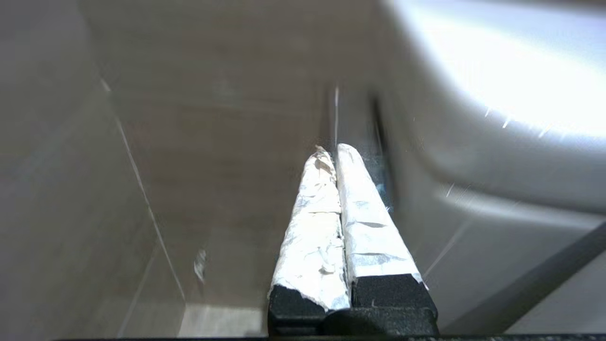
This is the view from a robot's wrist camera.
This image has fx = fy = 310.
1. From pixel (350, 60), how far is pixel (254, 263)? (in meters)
0.533 meters.
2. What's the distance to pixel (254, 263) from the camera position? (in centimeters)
74.3 centimeters.
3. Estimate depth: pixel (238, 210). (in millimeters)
627 millimeters.
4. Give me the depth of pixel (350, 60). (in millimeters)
385 millimeters.
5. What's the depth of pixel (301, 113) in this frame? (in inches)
17.6 inches.
